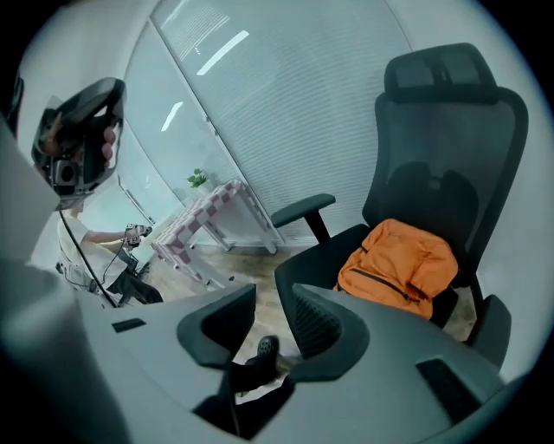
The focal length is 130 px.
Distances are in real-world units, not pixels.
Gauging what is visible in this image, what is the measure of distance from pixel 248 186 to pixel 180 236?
54.5cm

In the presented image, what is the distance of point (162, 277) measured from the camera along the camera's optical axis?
6.015ft

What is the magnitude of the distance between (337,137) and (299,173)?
28.0cm

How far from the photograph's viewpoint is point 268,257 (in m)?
1.245

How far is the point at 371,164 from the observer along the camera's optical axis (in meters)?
0.545

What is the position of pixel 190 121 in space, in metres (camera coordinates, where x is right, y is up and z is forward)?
(-0.585, 0.671, 0.681)

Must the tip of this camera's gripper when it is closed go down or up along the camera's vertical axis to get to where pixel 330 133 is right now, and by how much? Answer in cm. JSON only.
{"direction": "up", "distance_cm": 46.5}

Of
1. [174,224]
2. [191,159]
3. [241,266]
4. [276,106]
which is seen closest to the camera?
[276,106]

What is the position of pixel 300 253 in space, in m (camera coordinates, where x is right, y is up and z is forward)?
(0.106, -0.141, 0.509)

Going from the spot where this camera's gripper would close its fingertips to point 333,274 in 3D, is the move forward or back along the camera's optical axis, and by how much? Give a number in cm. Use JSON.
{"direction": "forward", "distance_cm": 30.6}

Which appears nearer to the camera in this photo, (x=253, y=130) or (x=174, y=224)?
(x=253, y=130)

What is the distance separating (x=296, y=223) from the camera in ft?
3.384

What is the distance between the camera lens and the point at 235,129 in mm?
660

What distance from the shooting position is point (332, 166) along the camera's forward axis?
2.084 feet

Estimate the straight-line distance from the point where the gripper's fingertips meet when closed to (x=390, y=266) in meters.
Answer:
0.372

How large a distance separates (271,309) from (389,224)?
908 mm

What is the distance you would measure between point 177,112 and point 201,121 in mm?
255

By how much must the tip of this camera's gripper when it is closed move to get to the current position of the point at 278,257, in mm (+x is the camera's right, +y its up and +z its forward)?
(42, -317, 1091)

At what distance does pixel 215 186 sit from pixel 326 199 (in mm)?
893

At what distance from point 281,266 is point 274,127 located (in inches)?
26.38

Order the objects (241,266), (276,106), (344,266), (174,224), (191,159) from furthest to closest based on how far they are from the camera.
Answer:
(241,266) > (191,159) > (174,224) > (276,106) > (344,266)

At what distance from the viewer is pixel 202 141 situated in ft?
2.529

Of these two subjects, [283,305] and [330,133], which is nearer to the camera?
[283,305]

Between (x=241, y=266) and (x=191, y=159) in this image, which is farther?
(x=241, y=266)

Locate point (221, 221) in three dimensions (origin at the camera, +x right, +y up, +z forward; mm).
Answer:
(-585, -30, 1364)

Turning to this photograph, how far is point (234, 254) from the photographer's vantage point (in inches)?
59.49

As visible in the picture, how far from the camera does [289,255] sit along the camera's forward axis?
3.827 feet
